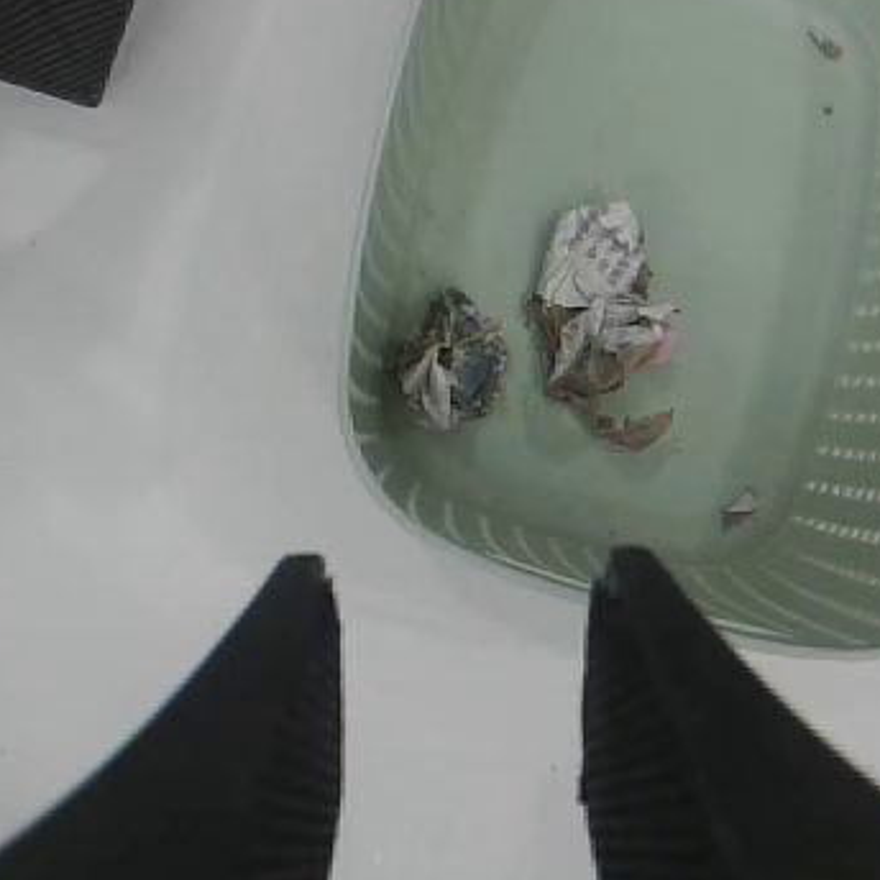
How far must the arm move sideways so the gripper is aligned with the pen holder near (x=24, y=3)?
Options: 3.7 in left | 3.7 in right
3.7 in left

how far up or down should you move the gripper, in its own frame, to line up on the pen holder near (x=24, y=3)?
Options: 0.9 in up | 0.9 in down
0.9 in up

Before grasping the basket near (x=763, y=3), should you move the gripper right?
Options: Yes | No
Yes

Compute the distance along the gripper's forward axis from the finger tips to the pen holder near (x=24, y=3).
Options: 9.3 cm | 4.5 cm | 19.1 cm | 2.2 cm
19.1 cm

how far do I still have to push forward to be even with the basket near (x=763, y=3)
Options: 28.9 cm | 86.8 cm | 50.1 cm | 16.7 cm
28.9 cm

